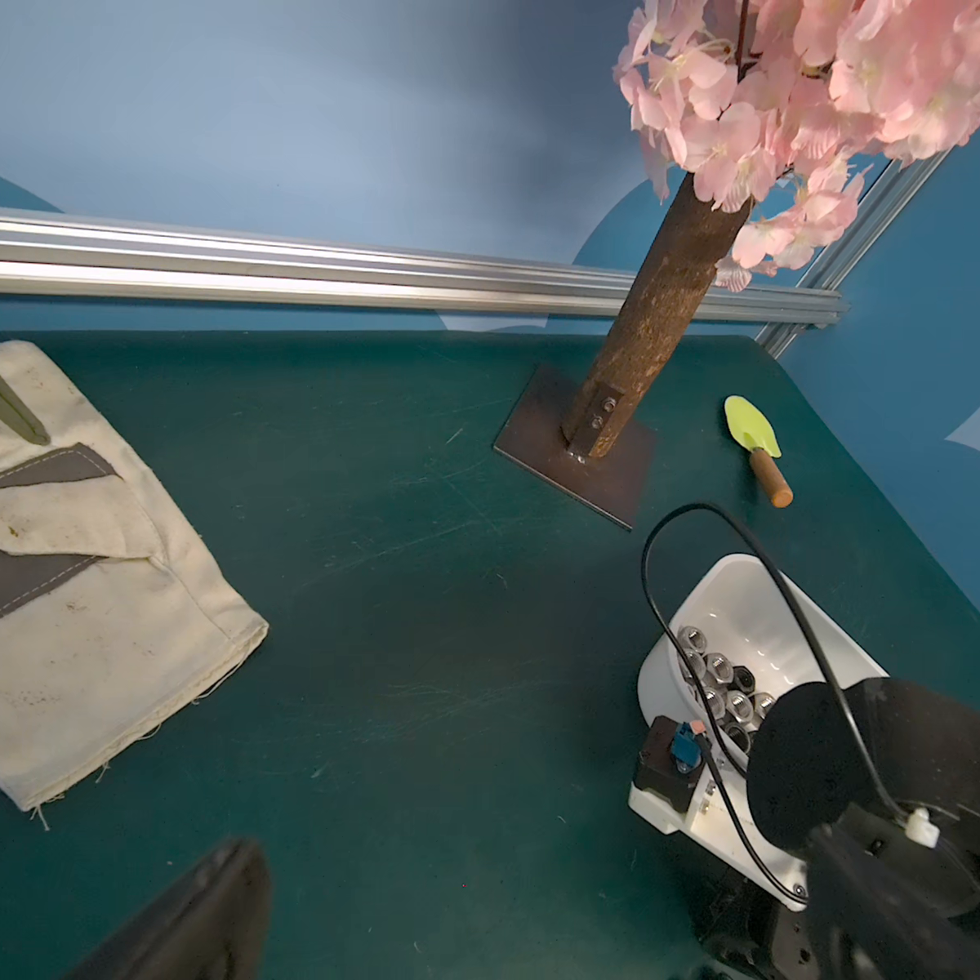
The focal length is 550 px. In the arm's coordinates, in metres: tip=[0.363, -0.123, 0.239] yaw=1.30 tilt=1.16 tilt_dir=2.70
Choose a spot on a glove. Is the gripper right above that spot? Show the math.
Glove: pixel (14, 545)
Spot straight below the gripper: (359, 926)
Offset right in the picture ~ -0.205 m
Offset up in the picture ~ 0.148 m
Picture right, in the arm's axes = (cos(yaw), sin(yaw)) = (cos(1.30), sin(1.30)) = (0.267, 0.964)
Picture up, in the arm's axes = (-sin(yaw), cos(yaw)) = (-0.964, 0.267)
Move = offset right * picture right + offset up * picture up = -0.205 * (0.267, 0.964) + 0.148 * (-0.964, 0.267) = (-0.197, -0.158) m
Goal = tip + move = (0.363, -0.123) + (-0.197, -0.158) = (0.166, -0.281) m
Length of the move = sqrt((-0.197)**2 + (-0.158)**2) = 0.253 m
Lined up (within 0.02 m)? 0.253 >= 0.02, so no
